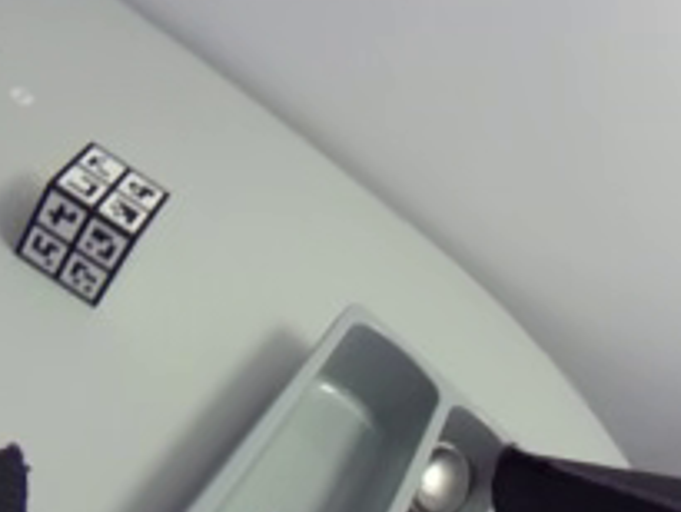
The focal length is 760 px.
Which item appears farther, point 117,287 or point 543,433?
point 543,433

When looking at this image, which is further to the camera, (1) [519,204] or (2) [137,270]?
(1) [519,204]

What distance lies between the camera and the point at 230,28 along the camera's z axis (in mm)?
765

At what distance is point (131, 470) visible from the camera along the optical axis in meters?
0.365

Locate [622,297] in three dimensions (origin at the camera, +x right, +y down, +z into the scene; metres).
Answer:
(0.305, 0.043, 0.775)

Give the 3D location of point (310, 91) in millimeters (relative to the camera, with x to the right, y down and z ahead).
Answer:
(-29, -171, 772)

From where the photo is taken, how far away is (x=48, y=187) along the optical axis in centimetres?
39.5

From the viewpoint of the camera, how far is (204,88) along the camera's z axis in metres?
0.724

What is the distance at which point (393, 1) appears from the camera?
0.712m

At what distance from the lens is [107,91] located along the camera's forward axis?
0.612 m

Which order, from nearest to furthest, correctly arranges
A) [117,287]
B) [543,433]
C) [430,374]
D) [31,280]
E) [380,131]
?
[31,280] → [117,287] → [430,374] → [543,433] → [380,131]

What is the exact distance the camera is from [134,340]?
1.420ft

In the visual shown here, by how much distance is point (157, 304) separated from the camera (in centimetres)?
46.7

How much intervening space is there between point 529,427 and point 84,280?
407mm

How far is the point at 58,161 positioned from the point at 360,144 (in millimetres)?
358

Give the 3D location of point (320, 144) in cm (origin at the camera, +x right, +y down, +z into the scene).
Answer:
(-2.0, -11.8, 79.5)

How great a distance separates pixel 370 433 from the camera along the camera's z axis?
1.637 ft

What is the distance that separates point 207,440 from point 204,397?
0.031m

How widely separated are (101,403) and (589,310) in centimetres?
57.2

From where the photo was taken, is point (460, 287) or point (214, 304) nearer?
point (214, 304)

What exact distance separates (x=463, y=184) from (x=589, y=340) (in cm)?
22.7

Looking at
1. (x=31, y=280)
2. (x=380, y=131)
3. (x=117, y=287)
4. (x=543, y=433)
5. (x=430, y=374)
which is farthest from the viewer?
(x=380, y=131)

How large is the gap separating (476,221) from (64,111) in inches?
16.98
